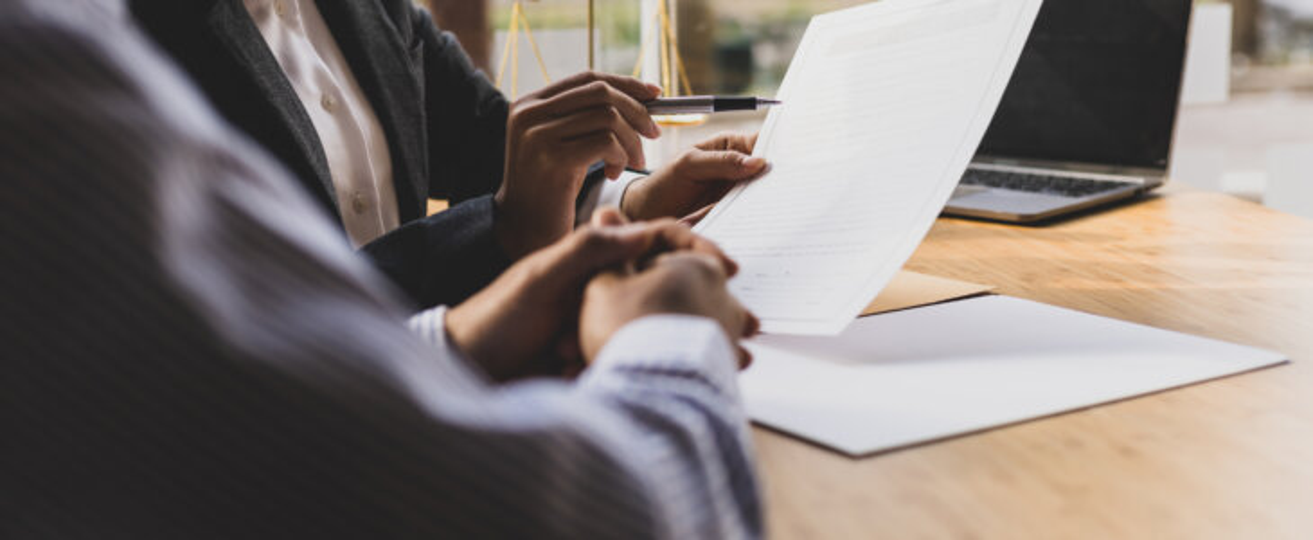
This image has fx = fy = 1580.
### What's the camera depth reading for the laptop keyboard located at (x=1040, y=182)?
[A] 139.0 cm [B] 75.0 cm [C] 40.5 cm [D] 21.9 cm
A

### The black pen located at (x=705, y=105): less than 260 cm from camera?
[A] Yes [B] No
A

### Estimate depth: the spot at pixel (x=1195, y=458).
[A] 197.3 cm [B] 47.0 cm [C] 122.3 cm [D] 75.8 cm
D

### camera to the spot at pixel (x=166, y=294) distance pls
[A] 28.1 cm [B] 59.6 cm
B

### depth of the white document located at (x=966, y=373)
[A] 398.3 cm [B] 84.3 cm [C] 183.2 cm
B

